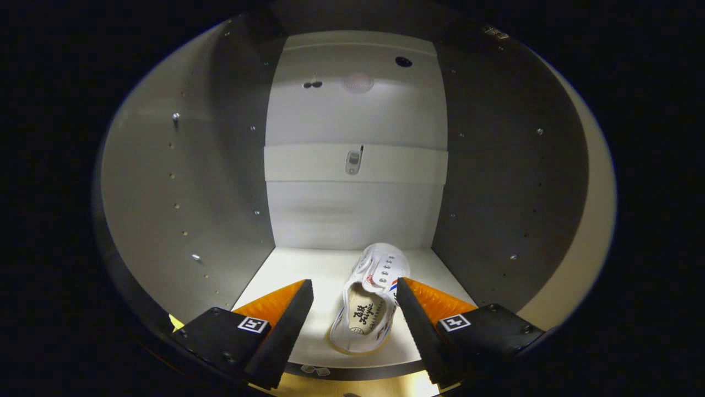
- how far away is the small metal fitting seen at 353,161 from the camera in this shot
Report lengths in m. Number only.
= 0.302
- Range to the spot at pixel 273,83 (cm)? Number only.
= 24.7
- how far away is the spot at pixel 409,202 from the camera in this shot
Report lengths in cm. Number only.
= 33.1
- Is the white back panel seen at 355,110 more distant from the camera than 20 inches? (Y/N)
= N
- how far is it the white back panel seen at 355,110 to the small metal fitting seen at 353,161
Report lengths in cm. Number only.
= 10.7
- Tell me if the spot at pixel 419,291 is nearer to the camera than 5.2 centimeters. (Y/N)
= N
